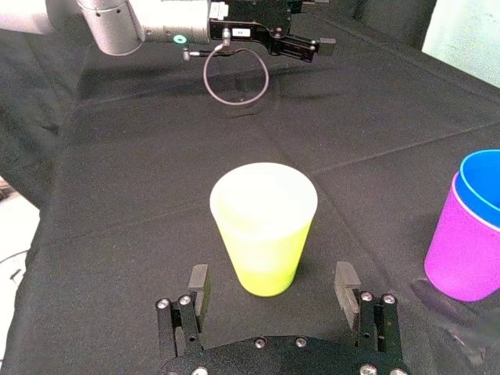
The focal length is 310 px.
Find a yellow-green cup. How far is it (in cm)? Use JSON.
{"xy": [264, 225], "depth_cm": 21.3}
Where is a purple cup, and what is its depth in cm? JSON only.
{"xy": [466, 248], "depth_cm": 18.2}
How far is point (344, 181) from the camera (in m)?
0.31
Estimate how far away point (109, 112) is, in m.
0.44
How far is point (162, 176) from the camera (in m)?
0.33
